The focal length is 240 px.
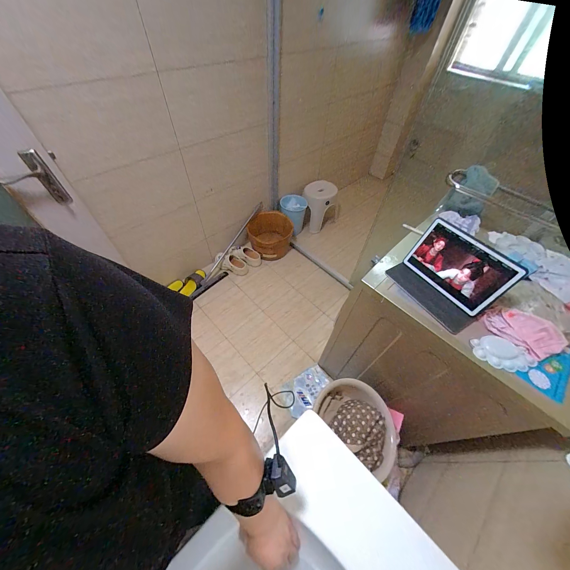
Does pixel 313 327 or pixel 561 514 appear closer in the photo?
pixel 561 514

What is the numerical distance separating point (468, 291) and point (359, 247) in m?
1.466

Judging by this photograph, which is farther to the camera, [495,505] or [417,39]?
[417,39]

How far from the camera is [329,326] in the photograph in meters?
1.609

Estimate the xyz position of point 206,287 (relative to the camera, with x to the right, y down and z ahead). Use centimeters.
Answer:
(-59.0, 2.0, 180.3)

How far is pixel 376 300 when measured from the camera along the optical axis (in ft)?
2.546

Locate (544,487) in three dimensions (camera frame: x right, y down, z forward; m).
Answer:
(0.623, 0.487, 0.575)

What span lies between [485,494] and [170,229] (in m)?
2.002

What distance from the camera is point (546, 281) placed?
72.9 centimetres

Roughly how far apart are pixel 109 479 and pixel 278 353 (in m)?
1.245

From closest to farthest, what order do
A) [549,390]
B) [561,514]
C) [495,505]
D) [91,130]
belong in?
[561,514] → [549,390] → [495,505] → [91,130]

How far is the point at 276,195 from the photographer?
6.401ft

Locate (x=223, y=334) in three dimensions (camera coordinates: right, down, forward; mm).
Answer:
(-405, 324, 1574)

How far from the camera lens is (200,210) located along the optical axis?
1.711 m

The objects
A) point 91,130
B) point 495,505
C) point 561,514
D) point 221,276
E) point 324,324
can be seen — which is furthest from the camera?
point 221,276

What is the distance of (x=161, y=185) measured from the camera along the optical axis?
146.3 centimetres

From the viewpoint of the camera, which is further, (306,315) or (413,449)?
(306,315)

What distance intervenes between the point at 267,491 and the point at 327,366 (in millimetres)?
1050

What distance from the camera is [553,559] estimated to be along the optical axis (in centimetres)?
47.0

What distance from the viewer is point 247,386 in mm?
1383

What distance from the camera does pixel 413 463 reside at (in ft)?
3.808

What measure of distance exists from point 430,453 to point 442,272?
93.6 cm

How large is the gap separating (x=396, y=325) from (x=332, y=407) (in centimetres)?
45.0
